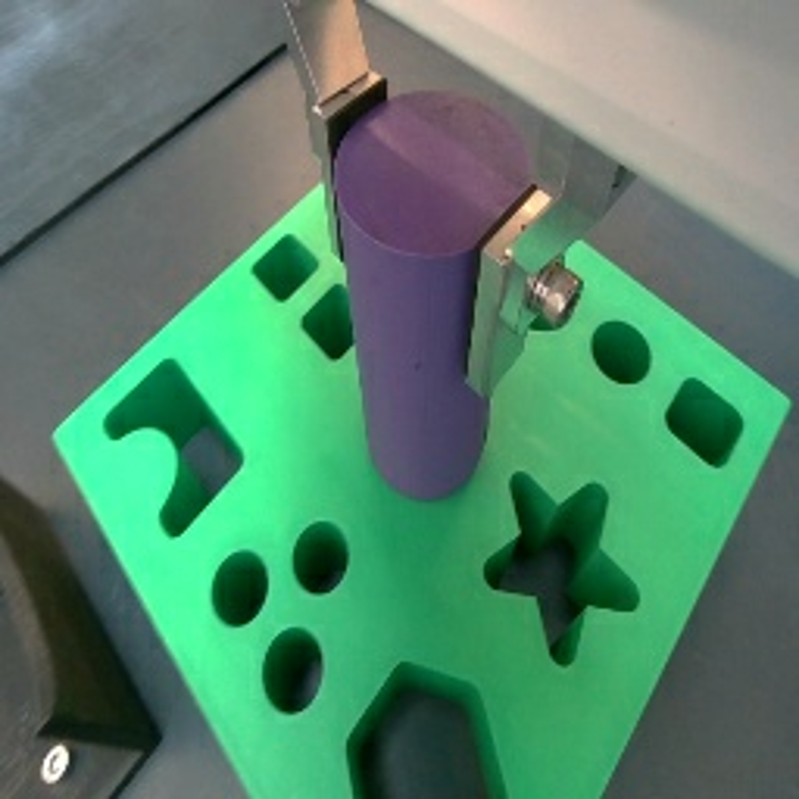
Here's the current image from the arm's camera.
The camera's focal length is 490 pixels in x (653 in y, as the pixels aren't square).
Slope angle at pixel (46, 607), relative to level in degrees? 89
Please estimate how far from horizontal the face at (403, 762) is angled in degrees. 0
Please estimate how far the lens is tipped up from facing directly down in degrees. 32
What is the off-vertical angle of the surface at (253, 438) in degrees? 89
